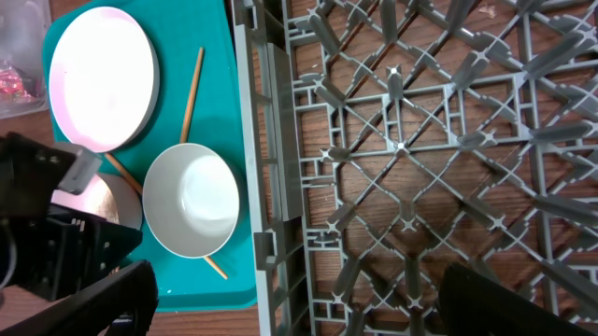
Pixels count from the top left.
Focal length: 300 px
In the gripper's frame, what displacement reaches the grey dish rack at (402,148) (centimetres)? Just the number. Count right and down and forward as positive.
(10, 3, 19)
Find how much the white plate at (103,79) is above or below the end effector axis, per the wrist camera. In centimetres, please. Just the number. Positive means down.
-1
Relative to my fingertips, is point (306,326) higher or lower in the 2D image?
lower
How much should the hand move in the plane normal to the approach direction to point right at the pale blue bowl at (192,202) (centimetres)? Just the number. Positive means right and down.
(-13, 12)
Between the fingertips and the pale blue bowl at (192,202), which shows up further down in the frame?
the fingertips
